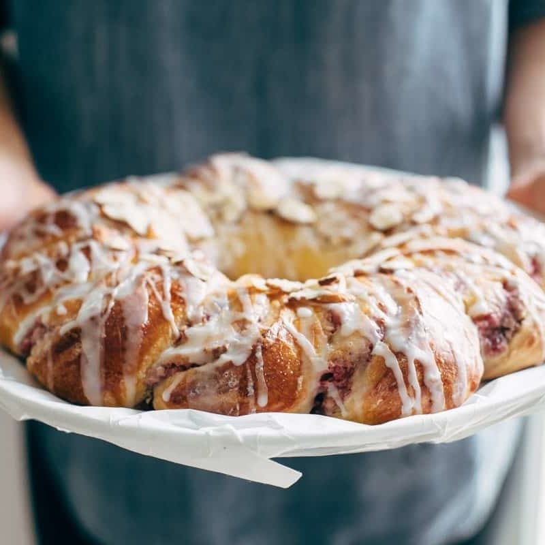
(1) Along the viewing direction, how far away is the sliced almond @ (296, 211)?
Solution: 22.8 inches
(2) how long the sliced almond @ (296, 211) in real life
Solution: 0.8 inches
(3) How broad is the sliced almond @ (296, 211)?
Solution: 0.4 inches
